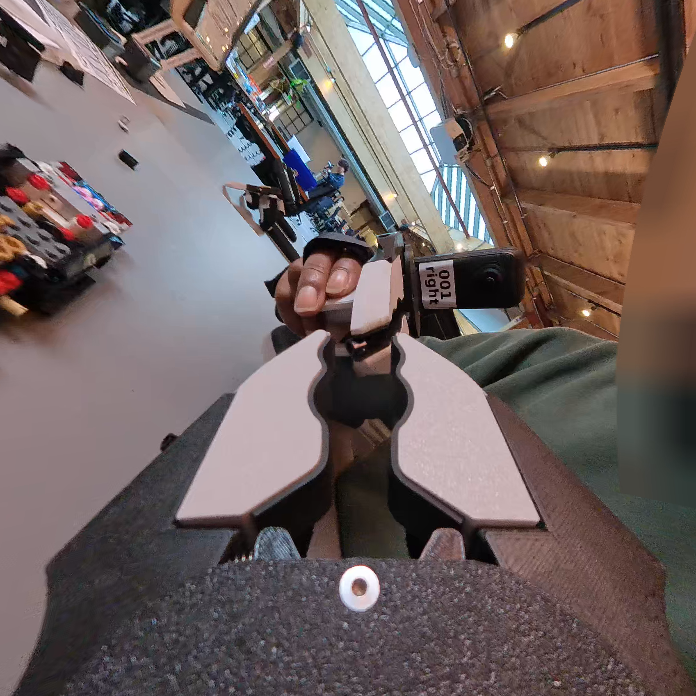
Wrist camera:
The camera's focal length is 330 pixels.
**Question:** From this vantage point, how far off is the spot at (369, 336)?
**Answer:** Approximately 16.1 centimeters

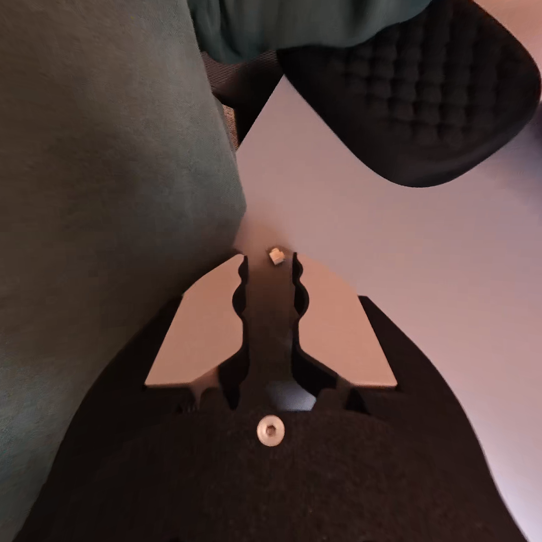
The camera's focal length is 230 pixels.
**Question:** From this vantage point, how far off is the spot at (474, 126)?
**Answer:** Approximately 14.2 centimeters

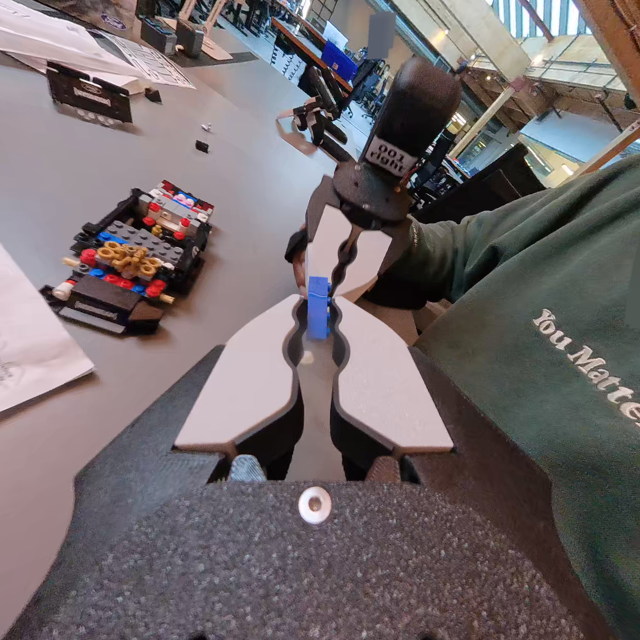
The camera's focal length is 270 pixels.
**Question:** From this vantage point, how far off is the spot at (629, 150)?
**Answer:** Approximately 421.1 centimeters

